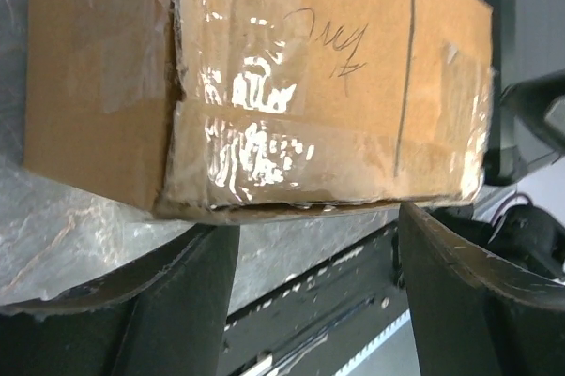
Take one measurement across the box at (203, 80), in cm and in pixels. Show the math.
Real size ≈ 23.7 cm
Opposite edges: (28, 80), (490, 80)
Apparent size = 490 − 28 = 462 px
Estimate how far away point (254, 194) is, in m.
0.111
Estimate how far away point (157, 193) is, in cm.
9.6
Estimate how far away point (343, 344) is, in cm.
41.1
